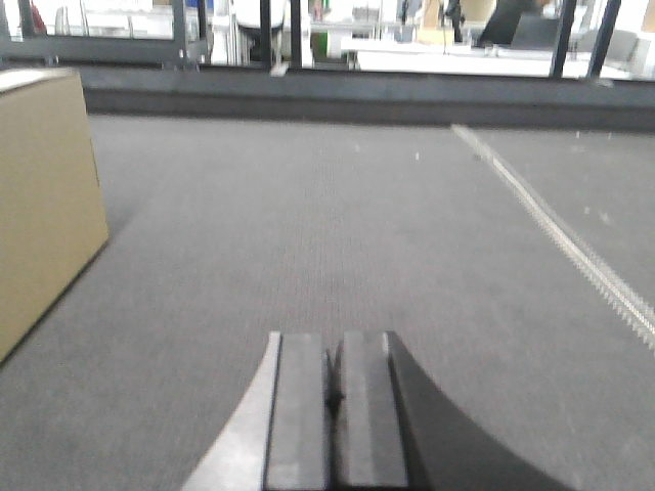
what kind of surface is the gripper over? It's over a flat, dark grey surface with small light specks.
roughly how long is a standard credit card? A standard credit card is about 85.6 mm long.
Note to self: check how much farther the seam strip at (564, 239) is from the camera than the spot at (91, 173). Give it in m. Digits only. 0.084
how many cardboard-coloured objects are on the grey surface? There's one, partly cut off by the edge of the view.
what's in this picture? A gripper's dark jaws point out over a speckled grey surface, with a tan box-like object at the left edge, a pale strip running along the right, and a blurry, cluttered room beyond a dark rail.
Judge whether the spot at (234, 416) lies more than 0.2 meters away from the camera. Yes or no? no
